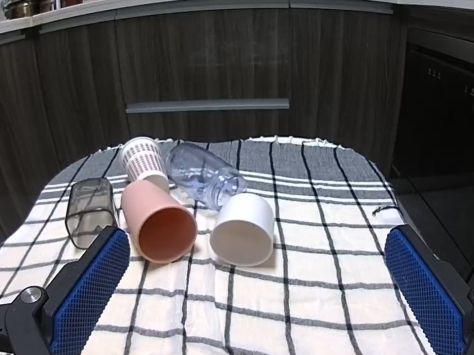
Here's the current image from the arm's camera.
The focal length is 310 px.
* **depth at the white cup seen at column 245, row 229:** 31 centimeters.
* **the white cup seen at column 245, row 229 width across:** 6 centimeters.
